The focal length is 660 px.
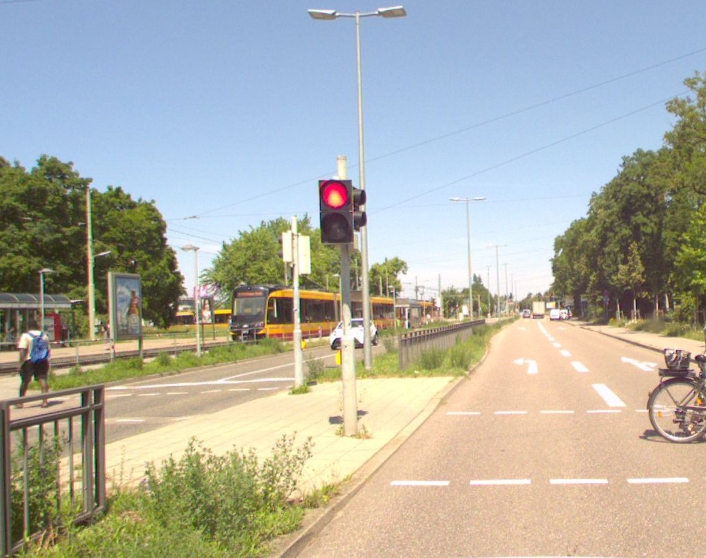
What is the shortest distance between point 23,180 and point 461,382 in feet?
179

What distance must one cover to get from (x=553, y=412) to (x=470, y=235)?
33.2 meters

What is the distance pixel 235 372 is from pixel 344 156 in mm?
14544

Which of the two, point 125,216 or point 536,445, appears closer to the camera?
point 536,445

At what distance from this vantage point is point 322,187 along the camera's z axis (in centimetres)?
786

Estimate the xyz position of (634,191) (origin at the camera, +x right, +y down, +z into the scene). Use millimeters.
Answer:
(24716, -7720, 54202)

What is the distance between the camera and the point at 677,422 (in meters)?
6.88

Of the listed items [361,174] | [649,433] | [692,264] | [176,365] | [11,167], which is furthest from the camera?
[11,167]

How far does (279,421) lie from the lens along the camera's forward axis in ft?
30.4

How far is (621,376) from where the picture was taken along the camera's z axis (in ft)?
45.0

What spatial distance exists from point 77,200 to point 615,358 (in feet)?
176

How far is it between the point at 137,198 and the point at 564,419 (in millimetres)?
82446

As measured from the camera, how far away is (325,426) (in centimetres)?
883

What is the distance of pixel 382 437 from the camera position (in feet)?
26.0

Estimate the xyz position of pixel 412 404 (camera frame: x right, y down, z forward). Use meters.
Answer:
(1.02, 1.96, 10.46)

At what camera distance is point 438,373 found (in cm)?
1478

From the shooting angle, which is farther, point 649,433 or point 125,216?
point 125,216

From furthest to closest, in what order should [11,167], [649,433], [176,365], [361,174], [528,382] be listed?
[11,167] > [176,365] > [361,174] > [528,382] > [649,433]

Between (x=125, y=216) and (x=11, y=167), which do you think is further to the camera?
(x=125, y=216)

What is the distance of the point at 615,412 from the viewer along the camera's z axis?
9.03m

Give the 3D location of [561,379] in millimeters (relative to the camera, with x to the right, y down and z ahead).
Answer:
(4584, 2169, 13754)

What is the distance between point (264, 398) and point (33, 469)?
831 centimetres

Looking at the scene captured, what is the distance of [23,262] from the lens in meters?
59.2
